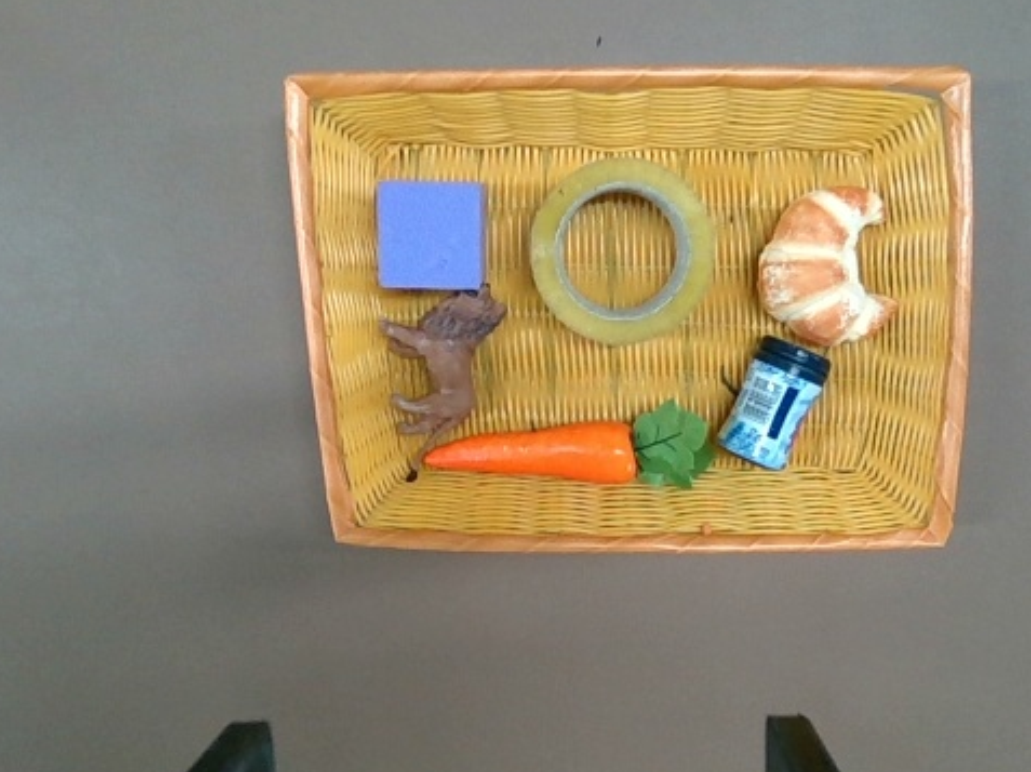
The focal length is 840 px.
| estimated width of the purple cube | 6.0 cm |
| estimated width of the yellow basket | 39.3 cm |
| the small dark-lidded blue jar end-to-end length | 7.8 cm |
| the purple cube z-depth | 48.2 cm |
| width across the tape | 10.9 cm |
